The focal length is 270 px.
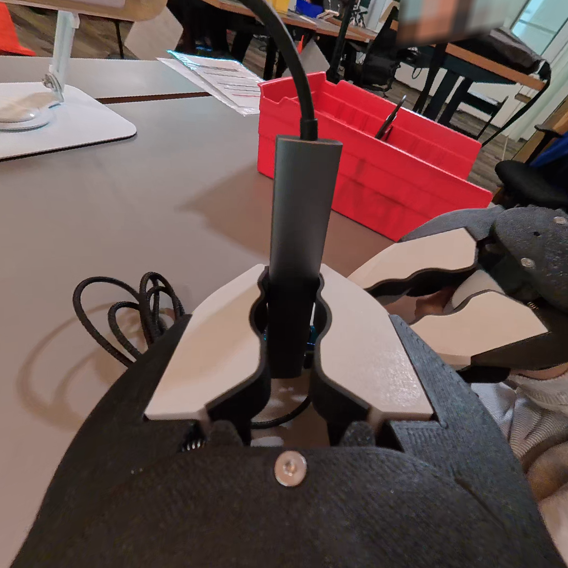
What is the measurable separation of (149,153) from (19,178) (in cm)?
13.4

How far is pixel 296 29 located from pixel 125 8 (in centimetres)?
289.8

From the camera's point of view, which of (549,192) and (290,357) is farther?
(549,192)

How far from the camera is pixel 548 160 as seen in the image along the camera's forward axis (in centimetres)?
191.7

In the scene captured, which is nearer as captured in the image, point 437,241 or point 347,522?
point 347,522

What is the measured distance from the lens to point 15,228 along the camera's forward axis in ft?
0.750

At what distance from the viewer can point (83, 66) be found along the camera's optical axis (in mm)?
474

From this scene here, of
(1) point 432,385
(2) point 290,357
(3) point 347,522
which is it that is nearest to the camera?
(3) point 347,522

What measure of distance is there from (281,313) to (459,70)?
1.769 m

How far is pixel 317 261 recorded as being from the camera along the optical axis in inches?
4.27

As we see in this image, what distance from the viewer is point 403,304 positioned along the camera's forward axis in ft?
0.906

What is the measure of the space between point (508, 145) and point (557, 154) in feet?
11.346

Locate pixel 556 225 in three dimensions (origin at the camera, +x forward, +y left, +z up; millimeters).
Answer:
(145, -154, 32)

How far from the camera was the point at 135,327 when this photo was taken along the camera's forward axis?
0.196 metres

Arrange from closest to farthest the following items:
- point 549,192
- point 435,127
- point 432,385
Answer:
point 432,385 < point 435,127 < point 549,192

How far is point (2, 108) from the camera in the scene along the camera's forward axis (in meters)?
0.313

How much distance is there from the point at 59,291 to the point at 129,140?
25.0 centimetres

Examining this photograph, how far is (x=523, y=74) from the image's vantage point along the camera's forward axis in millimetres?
1113

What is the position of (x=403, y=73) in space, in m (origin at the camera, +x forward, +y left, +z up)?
(4.852, -2.194, 3.846)

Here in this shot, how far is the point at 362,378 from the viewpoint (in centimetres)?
7.0

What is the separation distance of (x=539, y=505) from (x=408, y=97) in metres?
5.502

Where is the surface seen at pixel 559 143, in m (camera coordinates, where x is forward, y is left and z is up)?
(1.866, -2.005, 1.016)

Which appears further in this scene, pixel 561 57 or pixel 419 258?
pixel 561 57
